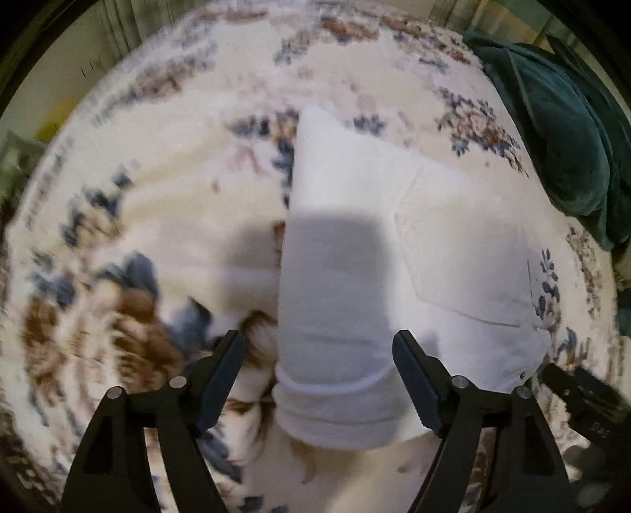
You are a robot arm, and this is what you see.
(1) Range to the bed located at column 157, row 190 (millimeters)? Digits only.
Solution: 193
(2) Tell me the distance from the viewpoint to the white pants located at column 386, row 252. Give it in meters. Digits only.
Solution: 0.157
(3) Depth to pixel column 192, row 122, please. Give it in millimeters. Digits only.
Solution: 223
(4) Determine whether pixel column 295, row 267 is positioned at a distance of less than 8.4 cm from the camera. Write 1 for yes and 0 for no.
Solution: 0
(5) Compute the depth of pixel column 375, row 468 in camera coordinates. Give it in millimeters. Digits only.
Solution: 145
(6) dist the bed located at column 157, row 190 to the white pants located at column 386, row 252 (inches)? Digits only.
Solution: 8.7
